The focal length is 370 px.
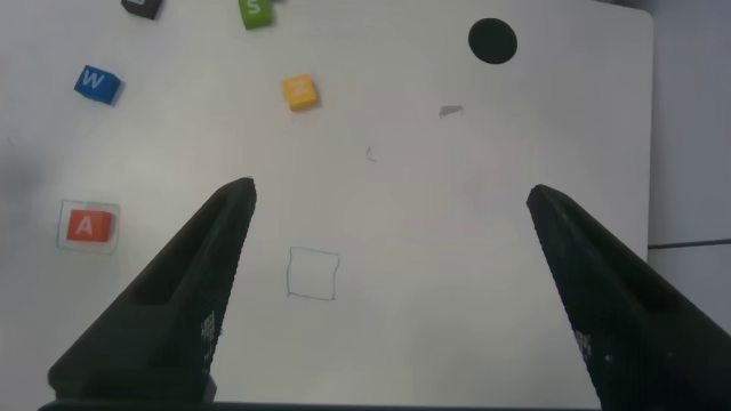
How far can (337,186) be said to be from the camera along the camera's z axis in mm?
392

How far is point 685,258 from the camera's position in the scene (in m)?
0.386

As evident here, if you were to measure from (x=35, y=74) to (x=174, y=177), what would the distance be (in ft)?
0.600

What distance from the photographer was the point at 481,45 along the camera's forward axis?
42.9cm

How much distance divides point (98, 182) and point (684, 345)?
17.76 inches

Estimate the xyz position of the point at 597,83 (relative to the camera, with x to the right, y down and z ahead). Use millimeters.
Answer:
(278, -149, 434)

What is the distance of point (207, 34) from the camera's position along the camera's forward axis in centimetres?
40.5

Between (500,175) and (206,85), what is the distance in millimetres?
335

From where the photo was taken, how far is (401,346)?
1.226ft

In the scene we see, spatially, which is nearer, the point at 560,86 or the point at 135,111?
the point at 135,111

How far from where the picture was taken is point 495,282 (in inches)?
15.38

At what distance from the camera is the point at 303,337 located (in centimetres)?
36.8

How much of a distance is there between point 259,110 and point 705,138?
0.464m

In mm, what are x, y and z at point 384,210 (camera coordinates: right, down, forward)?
(23, 1, 393)

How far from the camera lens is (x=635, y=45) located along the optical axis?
1.462 feet

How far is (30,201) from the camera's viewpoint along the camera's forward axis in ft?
1.198

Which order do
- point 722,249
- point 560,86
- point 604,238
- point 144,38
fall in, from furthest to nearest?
point 560,86, point 144,38, point 722,249, point 604,238

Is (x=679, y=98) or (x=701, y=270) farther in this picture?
(x=679, y=98)

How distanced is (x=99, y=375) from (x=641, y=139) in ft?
1.739

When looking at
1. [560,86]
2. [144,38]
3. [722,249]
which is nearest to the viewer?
[722,249]

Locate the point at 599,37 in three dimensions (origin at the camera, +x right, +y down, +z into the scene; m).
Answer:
(0.285, -0.209, 0.443)

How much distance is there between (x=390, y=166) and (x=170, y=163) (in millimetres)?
229

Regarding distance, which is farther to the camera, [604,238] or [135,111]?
[135,111]
